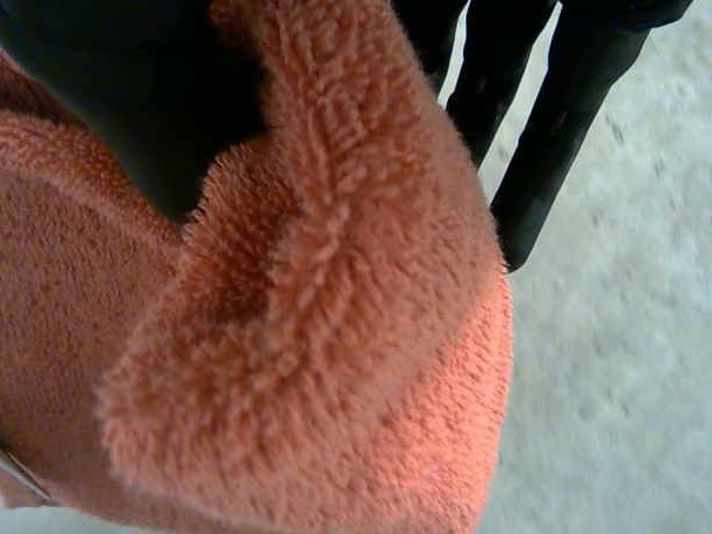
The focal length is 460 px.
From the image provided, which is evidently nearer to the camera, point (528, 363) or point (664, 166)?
point (528, 363)

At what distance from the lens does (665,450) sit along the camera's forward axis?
1.651 feet

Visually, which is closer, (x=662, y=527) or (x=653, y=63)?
(x=662, y=527)

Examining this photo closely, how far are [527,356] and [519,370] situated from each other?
0.018m

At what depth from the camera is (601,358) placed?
0.517 m

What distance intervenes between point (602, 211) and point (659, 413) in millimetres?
242

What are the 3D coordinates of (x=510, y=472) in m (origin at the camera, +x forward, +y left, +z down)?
(0.469, -0.157, 0.208)

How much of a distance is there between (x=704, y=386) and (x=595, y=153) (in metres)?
0.307

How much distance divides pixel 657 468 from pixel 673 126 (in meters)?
0.446

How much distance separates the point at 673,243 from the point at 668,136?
156mm

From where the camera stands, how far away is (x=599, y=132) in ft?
1.965

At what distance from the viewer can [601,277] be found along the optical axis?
1.784 feet

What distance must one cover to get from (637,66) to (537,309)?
403 mm

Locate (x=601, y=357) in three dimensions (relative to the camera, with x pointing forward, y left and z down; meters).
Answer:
(0.518, -0.277, 0.102)

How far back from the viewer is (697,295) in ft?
1.842

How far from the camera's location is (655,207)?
0.584 metres

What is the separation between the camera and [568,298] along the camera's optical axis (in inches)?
20.83

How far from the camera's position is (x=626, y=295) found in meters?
0.544

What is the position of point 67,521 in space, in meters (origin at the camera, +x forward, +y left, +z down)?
(0.394, 0.245, 0.216)

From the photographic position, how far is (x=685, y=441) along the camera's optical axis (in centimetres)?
51.0

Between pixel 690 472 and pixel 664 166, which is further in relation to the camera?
pixel 664 166
